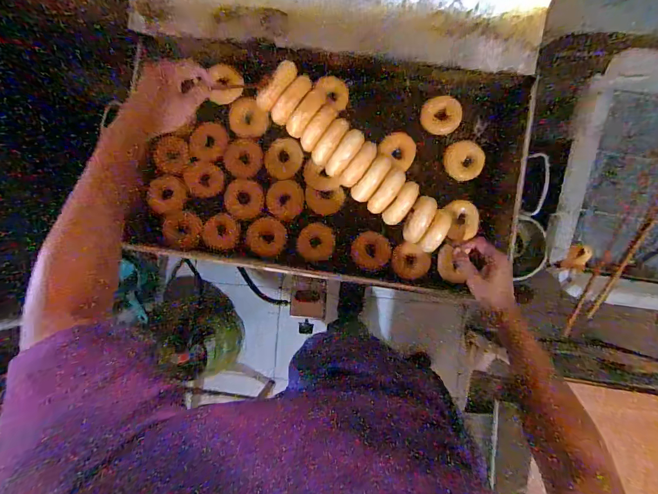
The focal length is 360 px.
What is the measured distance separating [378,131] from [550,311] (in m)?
0.54

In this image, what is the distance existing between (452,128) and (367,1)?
31.7 cm

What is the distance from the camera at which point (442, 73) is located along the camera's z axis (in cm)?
78.3

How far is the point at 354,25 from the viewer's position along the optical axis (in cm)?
76.3

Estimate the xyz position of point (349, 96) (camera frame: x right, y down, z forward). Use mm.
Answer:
(49, -355, 852)

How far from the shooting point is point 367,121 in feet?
2.83

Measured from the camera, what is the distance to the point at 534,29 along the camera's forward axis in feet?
2.29

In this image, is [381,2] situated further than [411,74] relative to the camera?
No

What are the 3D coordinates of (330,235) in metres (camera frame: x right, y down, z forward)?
(0.003, -0.028, 0.867)

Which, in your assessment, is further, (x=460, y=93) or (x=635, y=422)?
(x=635, y=422)

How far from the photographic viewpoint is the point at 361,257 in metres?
0.86

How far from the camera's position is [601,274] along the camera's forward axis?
2.347ft

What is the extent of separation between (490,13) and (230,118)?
0.59 meters

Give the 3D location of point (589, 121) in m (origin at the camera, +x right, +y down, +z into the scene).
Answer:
(0.519, -0.249, 0.719)

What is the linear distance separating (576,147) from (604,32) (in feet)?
0.68

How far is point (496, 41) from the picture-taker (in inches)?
28.73

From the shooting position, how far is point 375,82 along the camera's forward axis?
823 millimetres

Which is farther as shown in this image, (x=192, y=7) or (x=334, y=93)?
(x=334, y=93)

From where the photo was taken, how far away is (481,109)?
2.594 feet

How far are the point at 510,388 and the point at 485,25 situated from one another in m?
0.73

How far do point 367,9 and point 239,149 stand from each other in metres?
0.41
